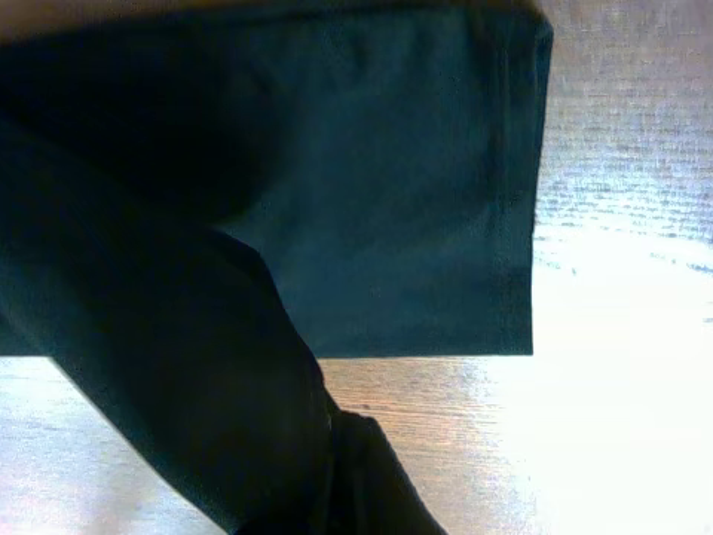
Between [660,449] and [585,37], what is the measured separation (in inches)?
7.28

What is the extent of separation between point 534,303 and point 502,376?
0.040 metres

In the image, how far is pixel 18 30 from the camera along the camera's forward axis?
15.5 centimetres

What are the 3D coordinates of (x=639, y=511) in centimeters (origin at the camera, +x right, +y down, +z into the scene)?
(14.3, 12.4, 24.7)

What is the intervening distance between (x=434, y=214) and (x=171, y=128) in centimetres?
9.6

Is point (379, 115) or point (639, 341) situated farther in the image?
point (639, 341)

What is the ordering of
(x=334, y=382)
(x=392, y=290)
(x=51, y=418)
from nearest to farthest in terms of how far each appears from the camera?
(x=392, y=290) < (x=334, y=382) < (x=51, y=418)

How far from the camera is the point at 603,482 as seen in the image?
0.238 m

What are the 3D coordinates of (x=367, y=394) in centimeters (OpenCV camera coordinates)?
(0.5, 5.9, 22.6)

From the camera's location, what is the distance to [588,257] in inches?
6.94

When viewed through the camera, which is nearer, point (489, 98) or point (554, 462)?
point (489, 98)

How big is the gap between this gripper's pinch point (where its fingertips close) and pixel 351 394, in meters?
0.135

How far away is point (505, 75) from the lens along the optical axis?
0.144m

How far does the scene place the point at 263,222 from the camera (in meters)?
0.178

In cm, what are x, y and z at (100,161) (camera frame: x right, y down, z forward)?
(-9.5, -4.0, 17.5)

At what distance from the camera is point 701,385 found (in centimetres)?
20.1

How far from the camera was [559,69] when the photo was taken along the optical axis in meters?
0.144

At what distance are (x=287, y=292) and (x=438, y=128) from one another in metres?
0.085

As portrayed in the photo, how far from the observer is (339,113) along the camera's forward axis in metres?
0.155

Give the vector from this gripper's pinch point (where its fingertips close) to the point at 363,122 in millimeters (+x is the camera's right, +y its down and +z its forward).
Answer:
(5, -81, 60)

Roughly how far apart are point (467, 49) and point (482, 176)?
1.56 inches

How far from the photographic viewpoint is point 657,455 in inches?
8.85

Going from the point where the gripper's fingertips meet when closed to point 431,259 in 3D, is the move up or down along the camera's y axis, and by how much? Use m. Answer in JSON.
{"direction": "up", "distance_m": 0.038}

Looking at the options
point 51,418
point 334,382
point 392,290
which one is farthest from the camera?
point 51,418

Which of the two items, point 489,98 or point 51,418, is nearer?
point 489,98

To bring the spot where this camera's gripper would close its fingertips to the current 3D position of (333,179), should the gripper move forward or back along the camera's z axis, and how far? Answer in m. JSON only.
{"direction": "forward", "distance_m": 0.071}

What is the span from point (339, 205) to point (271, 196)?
2.5cm
